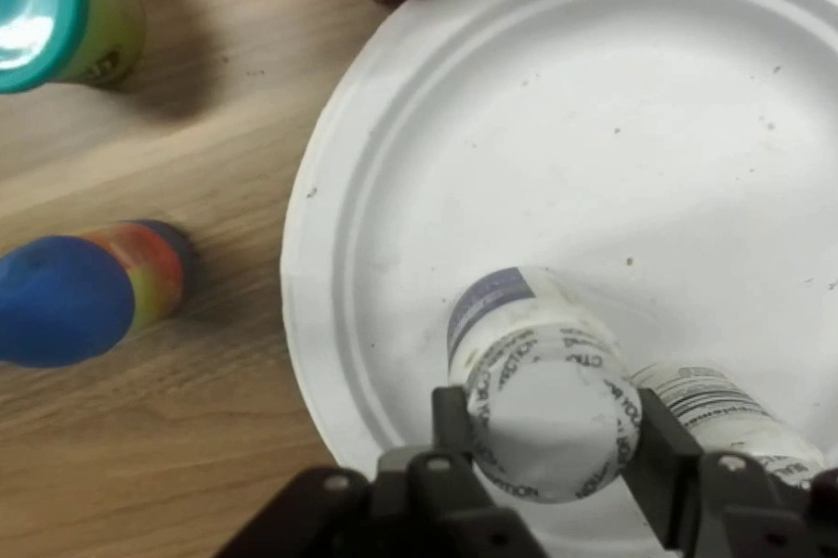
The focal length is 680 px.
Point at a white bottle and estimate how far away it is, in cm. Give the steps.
Pixel: (536, 363)
Opposite edges: (468, 408), (622, 357)
Size in pixels = sqrt((622 - 468)^2 + (408 - 357)^2) = 162 px
Physical size ≈ 3.6 cm
Distance from the camera = focal length * physical size / size in pixels = 680 * 3.6 / 162 = 15.1 cm
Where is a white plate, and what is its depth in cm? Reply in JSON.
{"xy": [722, 154], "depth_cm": 21.5}
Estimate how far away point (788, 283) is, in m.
0.225
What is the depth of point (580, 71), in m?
0.209
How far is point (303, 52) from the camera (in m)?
0.213
